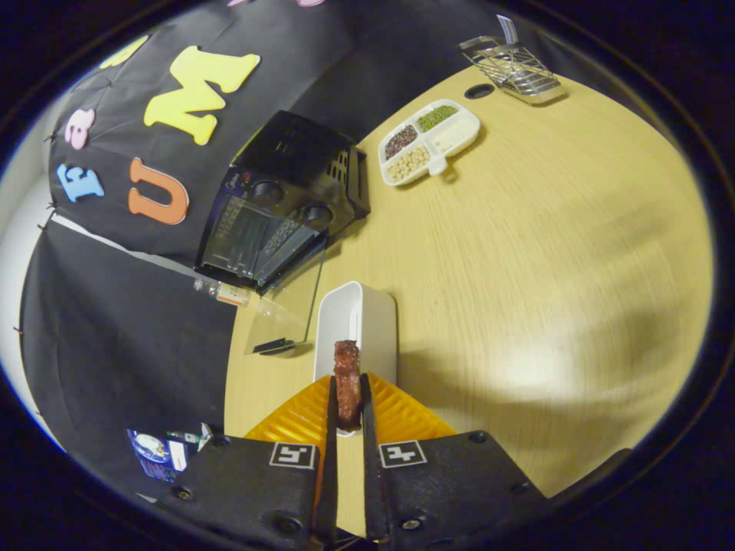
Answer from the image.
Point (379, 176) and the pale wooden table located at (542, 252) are 0.297 m apart.
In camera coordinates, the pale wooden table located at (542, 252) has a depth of 0.148 m.
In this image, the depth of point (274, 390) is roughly 0.387 m.
